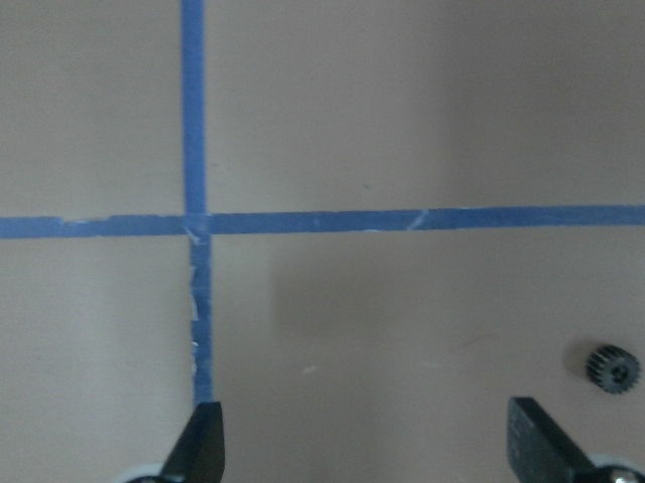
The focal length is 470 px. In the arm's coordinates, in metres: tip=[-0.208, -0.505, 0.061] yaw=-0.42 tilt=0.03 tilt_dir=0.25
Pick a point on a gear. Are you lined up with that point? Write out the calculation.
Gear: at (612, 367)
Spot straight below the gripper: (348, 348)
Error right in the image ≈ 0.125 m
Error up in the image ≈ -0.011 m
Image right, in the arm's axes = (cos(yaw), sin(yaw)) = (cos(-0.42), sin(-0.42)) = (0.913, -0.408)
Image up, in the arm's axes = (-sin(yaw), cos(yaw)) = (0.408, 0.913)
Move = error right × image right + error up × image up = 0.125 × (0.913, -0.408) + (-0.011) × (0.408, 0.913) = (0.110, -0.061) m
Goal = tip + move = (-0.208, -0.505) + (0.110, -0.061) = (-0.098, -0.566) m
Length of the move = √(0.110² + (-0.061)²) = 0.126 m
Lined up (within 0.02 m)? 0.126 ≥ 0.02, so no
